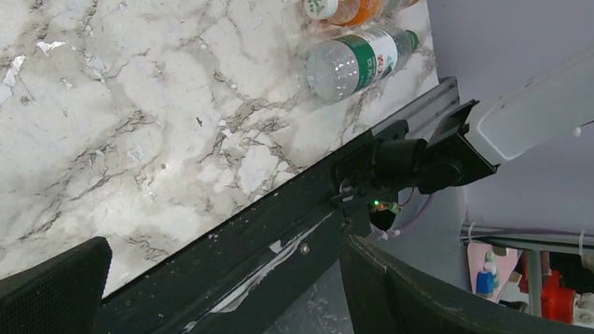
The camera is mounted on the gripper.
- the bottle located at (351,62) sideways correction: 11.6 centimeters to the right
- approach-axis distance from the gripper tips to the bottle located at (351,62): 27.2 centimeters
